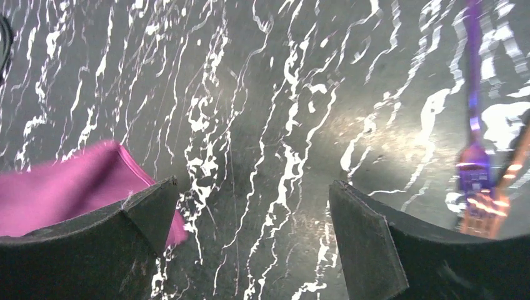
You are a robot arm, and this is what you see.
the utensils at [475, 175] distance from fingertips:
8.1 inches
